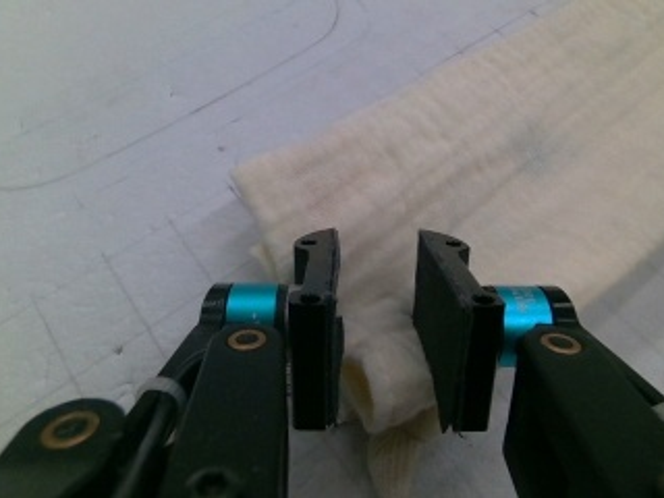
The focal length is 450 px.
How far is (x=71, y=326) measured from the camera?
112 mm

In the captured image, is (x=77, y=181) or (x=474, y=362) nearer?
(x=474, y=362)

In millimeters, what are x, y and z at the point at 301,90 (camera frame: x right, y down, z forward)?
(-10, -53, 151)

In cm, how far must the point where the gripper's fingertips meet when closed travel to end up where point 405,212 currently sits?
1.9

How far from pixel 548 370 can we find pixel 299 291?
0.039 meters

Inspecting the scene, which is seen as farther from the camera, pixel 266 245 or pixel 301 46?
pixel 301 46

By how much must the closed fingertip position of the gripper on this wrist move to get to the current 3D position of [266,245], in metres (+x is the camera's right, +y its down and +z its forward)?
(-0.025, -0.008, -0.008)

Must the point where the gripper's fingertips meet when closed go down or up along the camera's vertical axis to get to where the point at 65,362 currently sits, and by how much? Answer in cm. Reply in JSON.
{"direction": "down", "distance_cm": 2.0}

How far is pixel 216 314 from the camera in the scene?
0.079 meters

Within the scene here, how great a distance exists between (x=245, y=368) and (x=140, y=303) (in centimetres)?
6.4

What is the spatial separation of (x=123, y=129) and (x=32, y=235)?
1.65 inches

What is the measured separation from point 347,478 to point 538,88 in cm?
13.2

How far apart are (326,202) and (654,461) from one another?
3.31 inches

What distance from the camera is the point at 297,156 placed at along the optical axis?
0.398ft

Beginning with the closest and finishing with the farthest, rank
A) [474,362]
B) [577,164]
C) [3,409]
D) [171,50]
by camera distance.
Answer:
[474,362] < [3,409] < [577,164] < [171,50]

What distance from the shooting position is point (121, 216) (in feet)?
0.418

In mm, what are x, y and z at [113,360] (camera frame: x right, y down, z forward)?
(-53, 27, 109)

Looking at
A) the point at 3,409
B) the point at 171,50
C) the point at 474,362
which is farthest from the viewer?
the point at 171,50

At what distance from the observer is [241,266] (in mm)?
114

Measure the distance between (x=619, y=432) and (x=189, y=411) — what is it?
0.051 m

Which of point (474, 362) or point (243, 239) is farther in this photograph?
point (243, 239)

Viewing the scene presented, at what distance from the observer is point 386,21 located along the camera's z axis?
6.65 inches

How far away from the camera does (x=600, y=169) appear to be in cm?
13.1

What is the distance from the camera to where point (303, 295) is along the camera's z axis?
0.073 meters

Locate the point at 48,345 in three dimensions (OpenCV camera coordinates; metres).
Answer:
(-0.070, 0.024, 0.110)

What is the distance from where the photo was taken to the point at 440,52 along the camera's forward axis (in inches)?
6.36

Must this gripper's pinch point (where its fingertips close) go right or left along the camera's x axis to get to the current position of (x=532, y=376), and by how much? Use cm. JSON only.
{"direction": "right", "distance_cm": 1.8}
